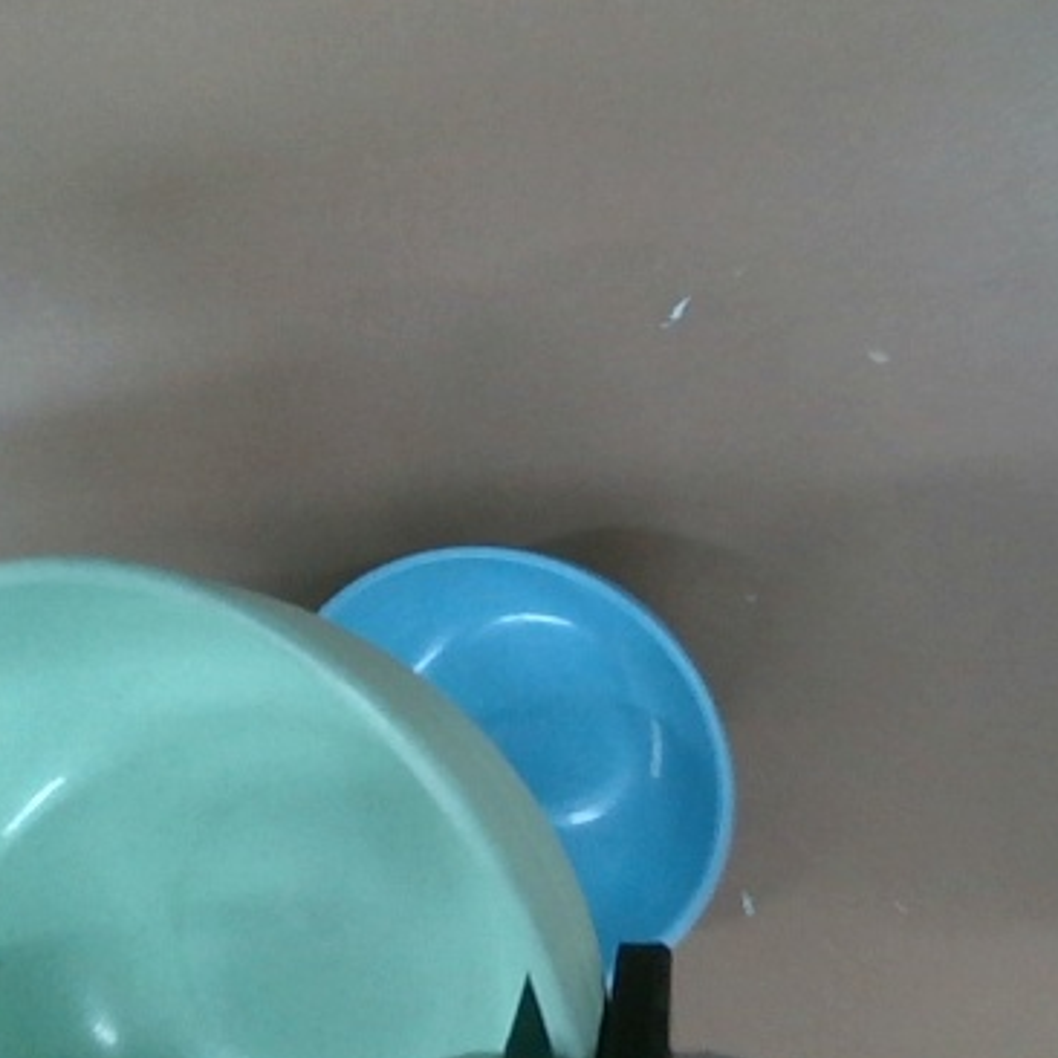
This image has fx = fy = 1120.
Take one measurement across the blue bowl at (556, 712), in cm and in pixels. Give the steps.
Real span ≈ 11.8 cm
Edges: (438, 551), (713, 893)
Span in the image = sqrt((713 - 438)^2 + (893 - 551)^2) = 439 px
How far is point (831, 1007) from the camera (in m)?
0.354
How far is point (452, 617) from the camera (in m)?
0.328
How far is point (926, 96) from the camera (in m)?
0.295
